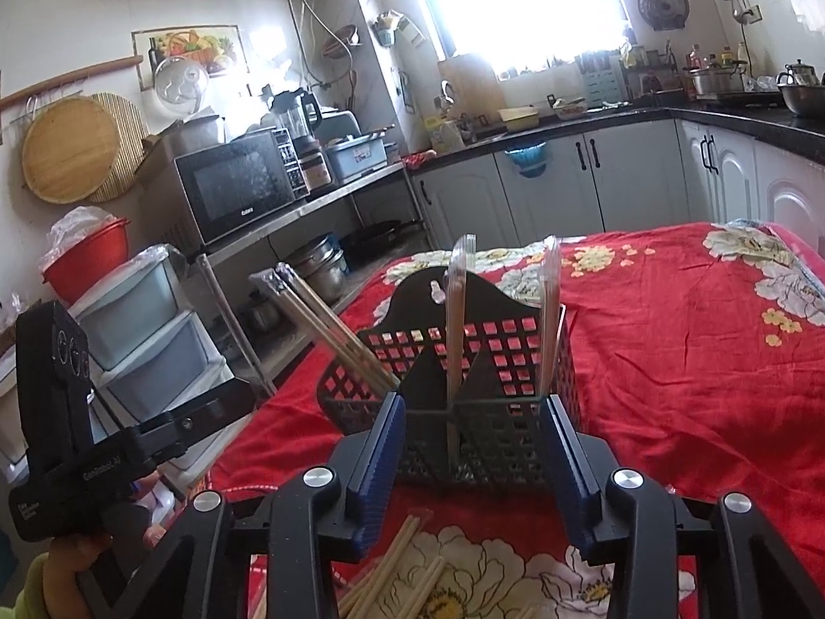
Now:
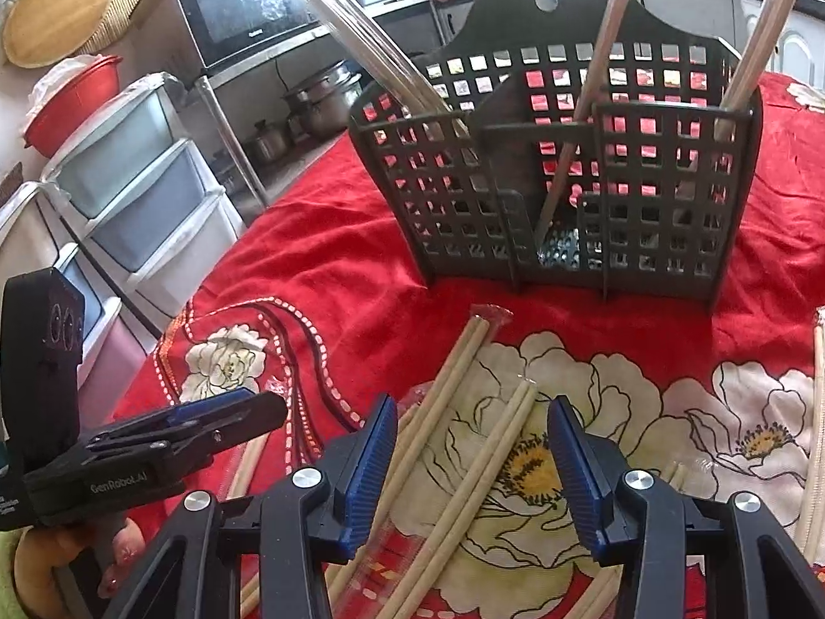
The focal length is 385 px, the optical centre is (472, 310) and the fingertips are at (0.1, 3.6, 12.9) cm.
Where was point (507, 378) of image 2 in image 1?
[428, 554]
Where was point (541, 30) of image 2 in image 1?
[438, 315]
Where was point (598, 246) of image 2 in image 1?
[484, 471]
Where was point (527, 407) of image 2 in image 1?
[438, 572]
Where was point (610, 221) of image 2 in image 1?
[485, 459]
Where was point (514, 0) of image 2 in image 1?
[418, 294]
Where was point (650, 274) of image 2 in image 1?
[523, 485]
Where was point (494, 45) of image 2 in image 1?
[410, 326]
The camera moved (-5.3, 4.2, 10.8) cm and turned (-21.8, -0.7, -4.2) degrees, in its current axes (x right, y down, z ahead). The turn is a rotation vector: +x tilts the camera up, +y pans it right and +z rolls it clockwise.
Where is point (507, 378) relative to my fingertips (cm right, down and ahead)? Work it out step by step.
In image 1: (428, 554)
Lens distortion: too large to triangulate
Estimated depth ≈ 17.4 cm
Right of the camera = (x - centre x) · depth / focal length = (507 - 472) · 17.4 / 385 = 1.6 cm
Down from the camera = (y - centre y) · depth / focal length = (378 - 310) · 17.4 / 385 = 3.1 cm
From the fingertips = (right, down, depth) - fingertips = (1.6, 3.1, 17.4) - (0.1, 3.6, 12.9) = (1.5, -0.5, 4.5) cm
Would closing now pinch that exact spot? no
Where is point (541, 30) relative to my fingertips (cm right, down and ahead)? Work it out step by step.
In image 1: (438, 315)
Lens distortion: too large to triangulate
Estimated depth ≈ 15.8 cm
Right of the camera ≈ 3.6 cm
Down from the camera ≈ -14.5 cm
From the fingertips = (right, down, depth) - fingertips = (3.6, -14.5, 15.8) - (0.1, 3.6, 12.9) = (3.5, -18.1, 2.9) cm
Would closing now pinch that exact spot? no
